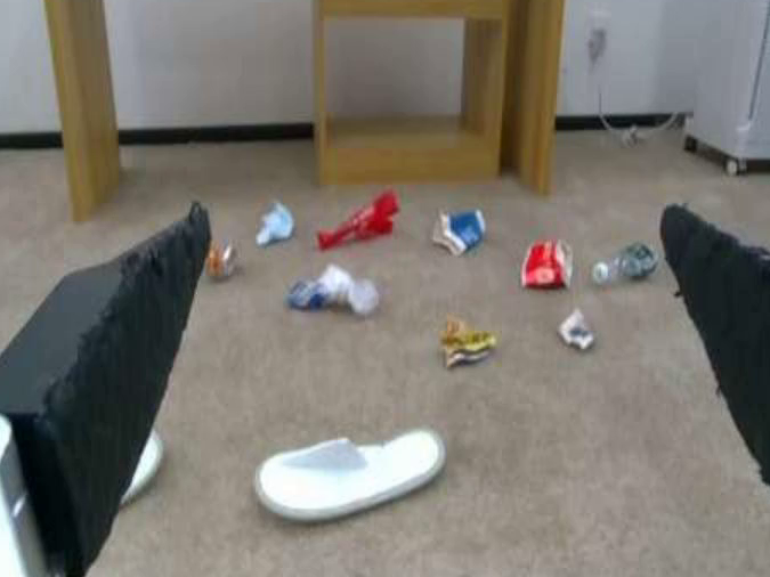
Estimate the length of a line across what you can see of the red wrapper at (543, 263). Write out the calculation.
Physical span ≈ 10.8 cm
Edge pixels: (523, 263), (572, 263)
Apparent span = 572 − 523 = 49 px
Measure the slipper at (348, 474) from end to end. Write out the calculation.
Physical span ≈ 25.5 cm
Edge pixels: (259, 498), (444, 450)
Apparent span = √((444 − 259)² + (498 − 450)²) = 191 px
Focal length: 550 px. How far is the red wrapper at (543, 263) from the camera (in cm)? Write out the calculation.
Distance = focal length × physical span / apparent span = 550 × 10.8 / 49 = 121.2 cm
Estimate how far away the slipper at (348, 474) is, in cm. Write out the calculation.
Distance = focal length × physical span / apparent span = 550 × 25.5 / 191 = 73.4 cm
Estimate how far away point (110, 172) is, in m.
1.68
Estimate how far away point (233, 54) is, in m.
2.02
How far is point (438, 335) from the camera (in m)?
1.04
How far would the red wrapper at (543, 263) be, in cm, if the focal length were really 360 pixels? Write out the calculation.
Distance = focal length × physical span / apparent span = 360 × 10.8 / 49 = 79.3 cm
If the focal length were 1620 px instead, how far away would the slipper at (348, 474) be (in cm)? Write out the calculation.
Distance = focal length × physical span / apparent span = 1620 × 25.5 / 191 = 216.3 cm
